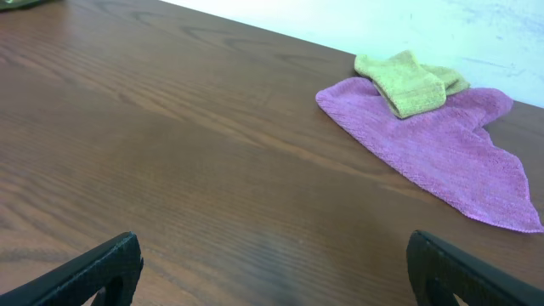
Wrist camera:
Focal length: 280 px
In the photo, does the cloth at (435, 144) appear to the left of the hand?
No.
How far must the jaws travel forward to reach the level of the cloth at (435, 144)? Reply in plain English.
276 mm.
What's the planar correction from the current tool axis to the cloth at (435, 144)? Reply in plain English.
You'd move 226 mm to the right and 76 mm down.
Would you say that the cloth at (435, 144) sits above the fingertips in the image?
Yes.
